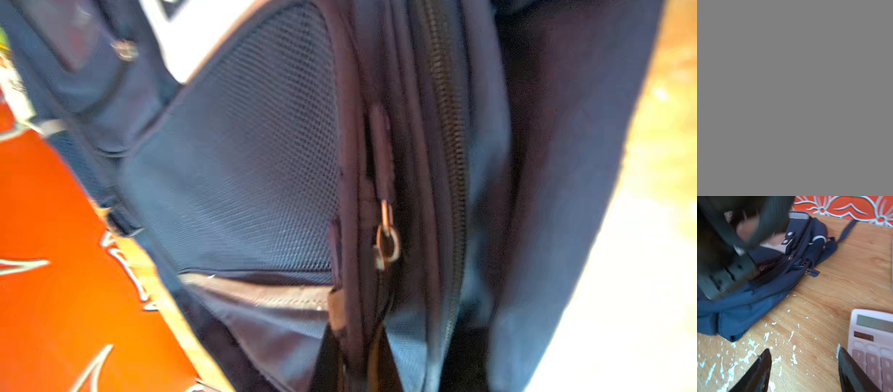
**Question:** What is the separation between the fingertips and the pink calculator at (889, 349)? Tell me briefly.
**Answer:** Estimated at 180 mm.

